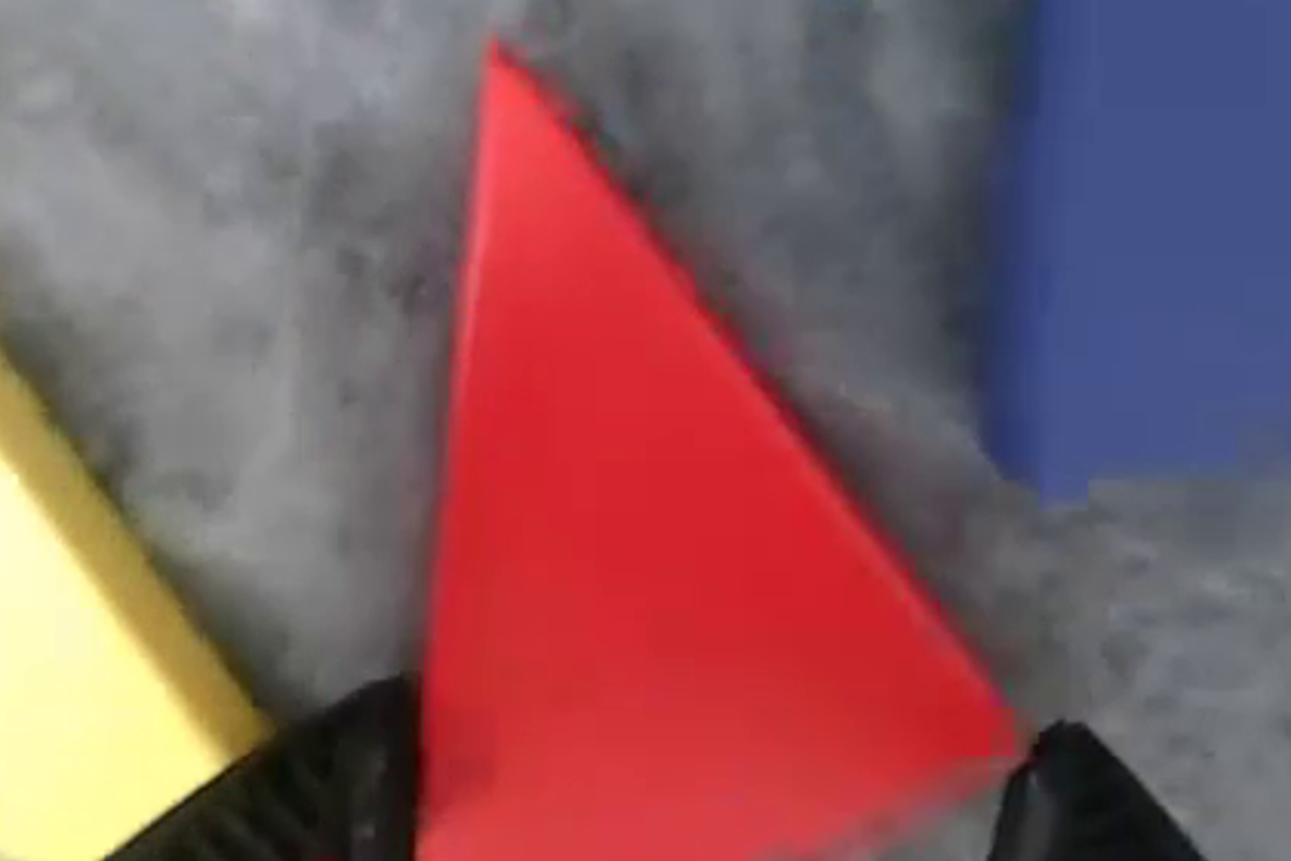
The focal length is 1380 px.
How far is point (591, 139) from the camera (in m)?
0.102
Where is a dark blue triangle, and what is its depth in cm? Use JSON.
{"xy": [1240, 272], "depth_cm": 9.5}
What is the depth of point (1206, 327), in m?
0.096
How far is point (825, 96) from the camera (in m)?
0.100
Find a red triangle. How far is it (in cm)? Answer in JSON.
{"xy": [693, 687], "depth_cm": 11.4}
